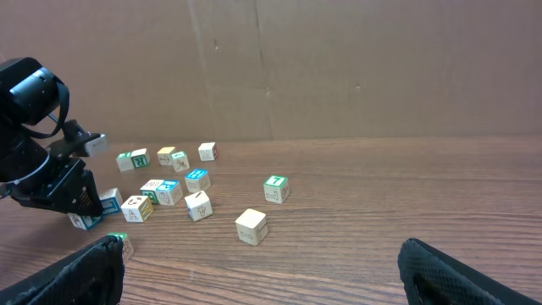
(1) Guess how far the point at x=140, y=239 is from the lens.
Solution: Looks like 388 millimetres.
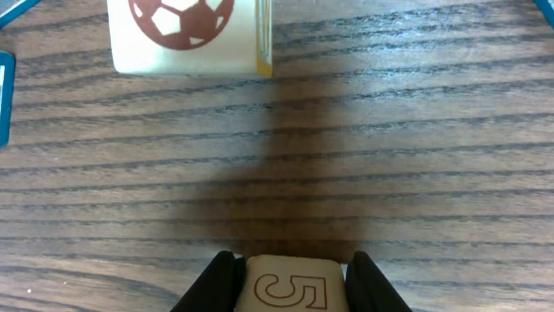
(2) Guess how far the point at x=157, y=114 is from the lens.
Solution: Looks like 99 millimetres.
